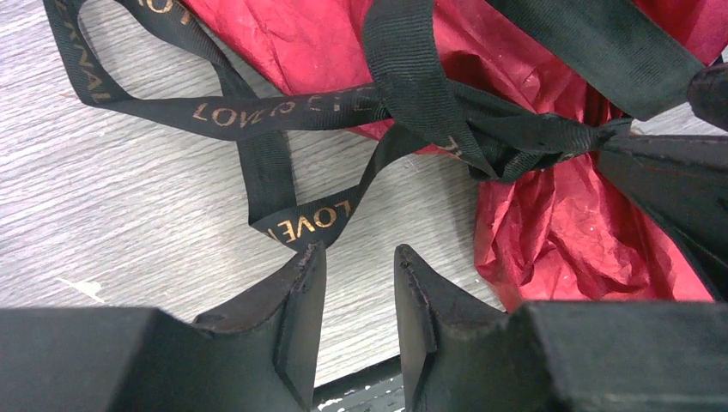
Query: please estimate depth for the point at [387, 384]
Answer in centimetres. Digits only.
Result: 21.4
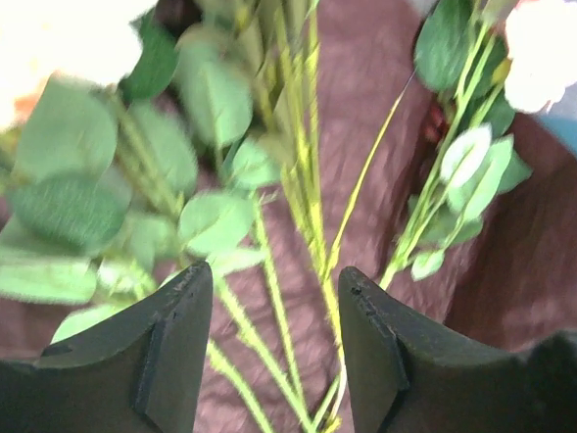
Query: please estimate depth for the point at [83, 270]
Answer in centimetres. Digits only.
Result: 16.9
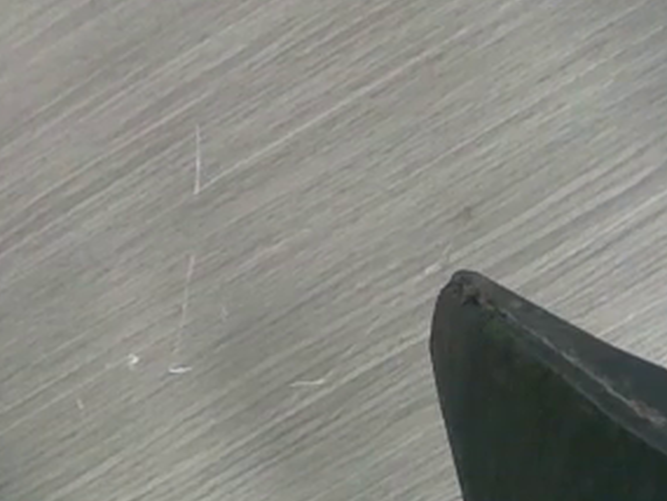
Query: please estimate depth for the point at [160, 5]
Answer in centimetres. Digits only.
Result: 40.6
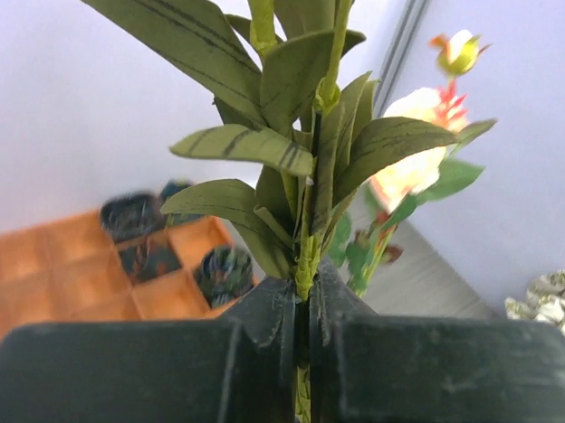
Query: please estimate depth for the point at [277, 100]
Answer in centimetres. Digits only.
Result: 8.4
